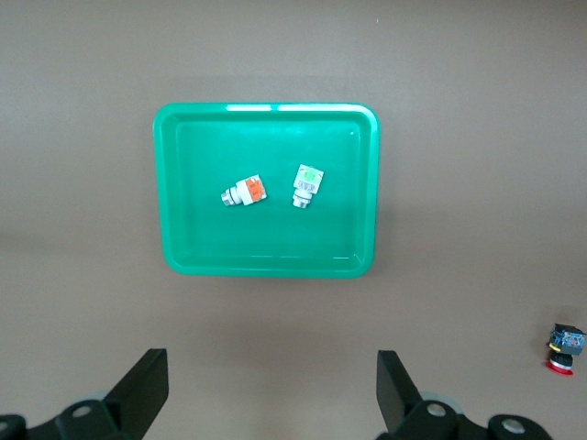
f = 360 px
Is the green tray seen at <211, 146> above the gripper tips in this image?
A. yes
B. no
A
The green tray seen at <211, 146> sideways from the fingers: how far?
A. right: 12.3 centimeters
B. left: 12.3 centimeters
B
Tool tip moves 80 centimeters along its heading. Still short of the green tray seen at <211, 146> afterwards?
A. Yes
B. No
B
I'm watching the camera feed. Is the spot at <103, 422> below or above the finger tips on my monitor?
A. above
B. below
B
